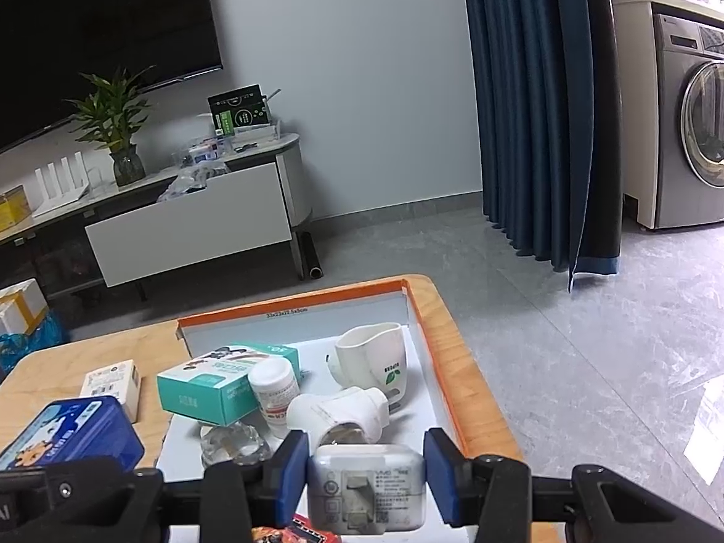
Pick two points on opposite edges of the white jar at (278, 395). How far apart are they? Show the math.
Physical size ≈ 3.1 cm
Edge pixels: (258, 404), (298, 387)
Apparent size = √((298 − 258)² + (404 − 387)²) = 43 px
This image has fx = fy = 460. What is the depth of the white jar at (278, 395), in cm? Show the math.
Depth = focal length × physical size ÷ apparent size = 460 × 3.1 ÷ 43 = 33.2 cm
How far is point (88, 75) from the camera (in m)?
1.131
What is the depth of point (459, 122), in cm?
164.1
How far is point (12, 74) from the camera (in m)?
1.143
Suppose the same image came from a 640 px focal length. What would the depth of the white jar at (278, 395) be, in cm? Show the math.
Depth = focal length × physical size ÷ apparent size = 640 × 3.1 ÷ 43 = 46.1 cm
